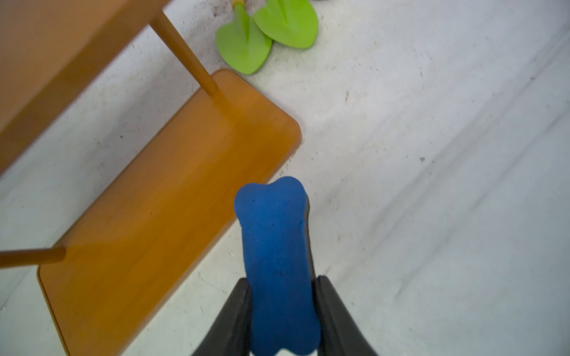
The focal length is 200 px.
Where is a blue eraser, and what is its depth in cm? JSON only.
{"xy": [278, 308], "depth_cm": 8.0}
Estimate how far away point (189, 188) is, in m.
0.207
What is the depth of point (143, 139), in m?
0.248
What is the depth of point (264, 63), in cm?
24.0
